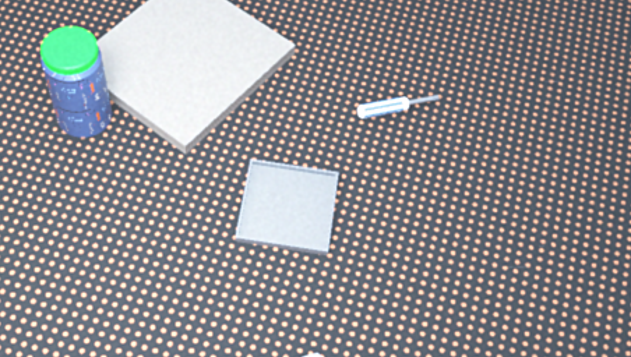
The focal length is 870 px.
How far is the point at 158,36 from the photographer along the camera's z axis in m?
1.257

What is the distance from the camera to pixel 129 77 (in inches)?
47.72

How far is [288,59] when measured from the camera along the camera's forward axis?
4.203ft

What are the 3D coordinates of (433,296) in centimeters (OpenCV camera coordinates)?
(14.8, 14.9, 109.4)

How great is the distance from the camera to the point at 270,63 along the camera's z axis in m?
1.248

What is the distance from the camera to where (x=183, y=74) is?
1223mm

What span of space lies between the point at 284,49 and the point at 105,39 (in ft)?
0.846

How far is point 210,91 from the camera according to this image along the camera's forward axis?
3.974ft

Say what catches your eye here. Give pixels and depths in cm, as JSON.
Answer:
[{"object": "box", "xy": [189, 60], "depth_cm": 123.8}, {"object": "tray", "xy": [288, 207], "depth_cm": 114.2}, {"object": "jar", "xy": [76, 81], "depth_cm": 107.3}]

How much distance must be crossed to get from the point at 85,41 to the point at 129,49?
161 millimetres

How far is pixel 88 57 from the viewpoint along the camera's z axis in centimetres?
106.7

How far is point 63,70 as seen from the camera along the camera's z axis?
1058 millimetres

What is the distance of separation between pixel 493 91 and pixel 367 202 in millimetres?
276

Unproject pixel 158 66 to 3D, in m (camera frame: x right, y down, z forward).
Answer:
(-0.223, -0.159, 1.228)
